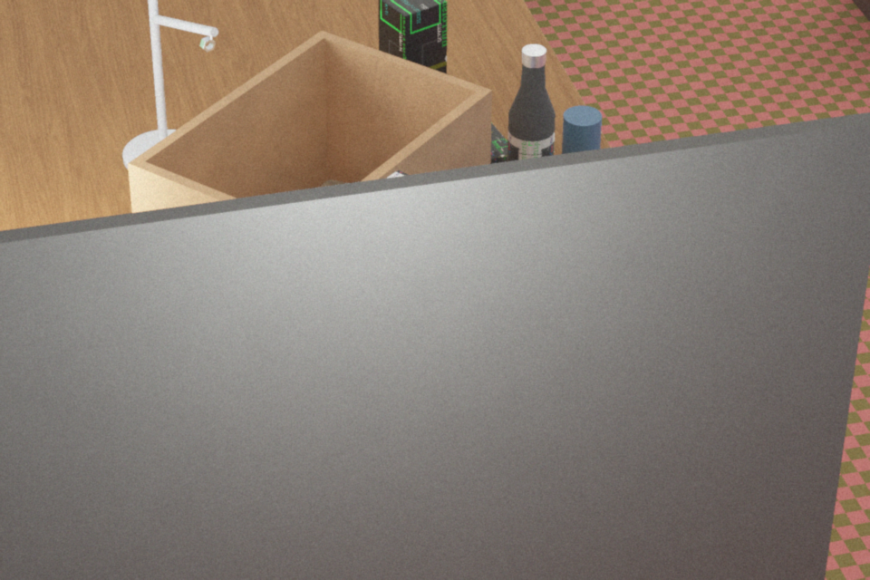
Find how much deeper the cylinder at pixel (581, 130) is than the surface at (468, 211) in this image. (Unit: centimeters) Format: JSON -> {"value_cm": 87}
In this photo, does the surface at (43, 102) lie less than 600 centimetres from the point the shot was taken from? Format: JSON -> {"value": true}
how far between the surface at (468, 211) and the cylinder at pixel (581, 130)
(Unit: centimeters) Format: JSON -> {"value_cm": 90}
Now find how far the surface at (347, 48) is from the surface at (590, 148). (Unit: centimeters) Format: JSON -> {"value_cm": 37}
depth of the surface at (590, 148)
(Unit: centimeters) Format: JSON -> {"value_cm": 303}
